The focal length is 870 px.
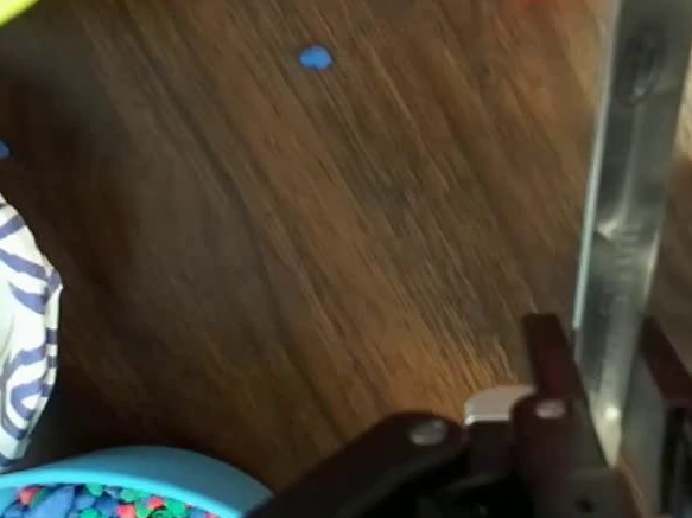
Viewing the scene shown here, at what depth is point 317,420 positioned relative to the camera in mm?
312

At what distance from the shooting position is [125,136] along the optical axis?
0.29 metres

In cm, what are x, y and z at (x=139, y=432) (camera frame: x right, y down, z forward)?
(-7.3, 6.2, 32.2)

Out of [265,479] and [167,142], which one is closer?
[167,142]

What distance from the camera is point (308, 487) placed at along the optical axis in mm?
110

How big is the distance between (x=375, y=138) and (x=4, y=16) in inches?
4.36

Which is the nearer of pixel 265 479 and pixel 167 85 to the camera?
pixel 167 85

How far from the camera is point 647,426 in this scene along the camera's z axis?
0.14m

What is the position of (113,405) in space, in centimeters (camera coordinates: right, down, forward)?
(-8.2, 5.2, 31.9)

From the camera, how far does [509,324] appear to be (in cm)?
29.2

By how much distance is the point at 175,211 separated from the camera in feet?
0.96

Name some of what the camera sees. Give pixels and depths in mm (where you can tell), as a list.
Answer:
- handle (662, 44)
- paper plate (16, 385): 278 mm

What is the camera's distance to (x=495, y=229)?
0.928 ft

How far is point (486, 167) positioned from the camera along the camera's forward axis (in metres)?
0.28

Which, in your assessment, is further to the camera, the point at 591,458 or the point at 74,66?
the point at 74,66

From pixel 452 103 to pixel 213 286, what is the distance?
10.1cm

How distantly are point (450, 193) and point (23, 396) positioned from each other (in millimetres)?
145

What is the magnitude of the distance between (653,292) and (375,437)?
0.628ft
